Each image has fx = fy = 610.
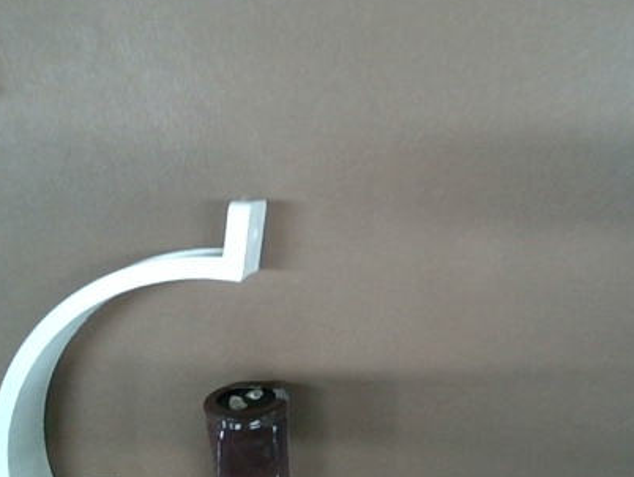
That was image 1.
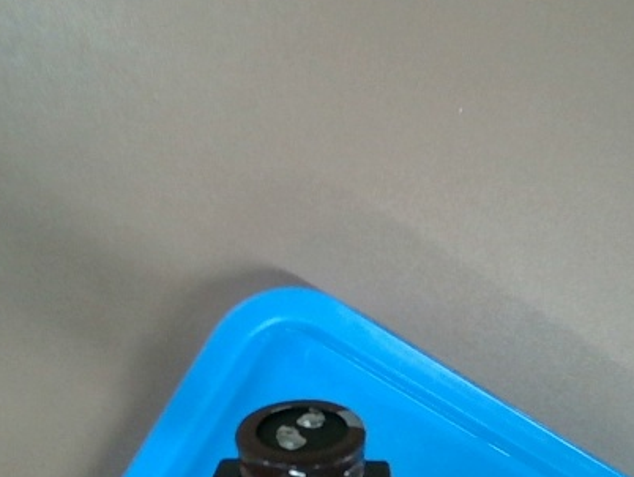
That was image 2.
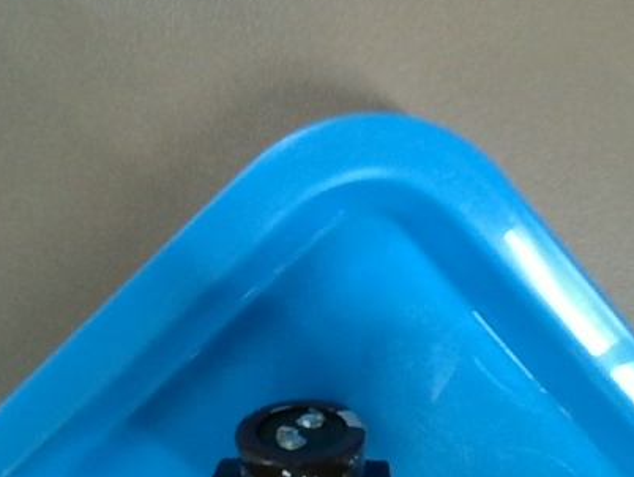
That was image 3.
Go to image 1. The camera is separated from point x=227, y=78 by 8 inches.
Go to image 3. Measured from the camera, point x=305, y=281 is 6 inches away.
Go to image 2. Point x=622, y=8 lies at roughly 11 inches from the camera.
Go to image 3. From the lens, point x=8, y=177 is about 6 inches away.
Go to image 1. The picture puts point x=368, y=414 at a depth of 9 inches.
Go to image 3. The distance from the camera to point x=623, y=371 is 5 inches.
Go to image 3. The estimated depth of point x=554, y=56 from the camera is 6 inches.
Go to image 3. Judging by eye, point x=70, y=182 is 6 inches from the camera.
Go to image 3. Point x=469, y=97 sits 6 inches from the camera.
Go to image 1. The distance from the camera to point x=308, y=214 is 9 inches.
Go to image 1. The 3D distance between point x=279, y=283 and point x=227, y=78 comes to 3 inches.
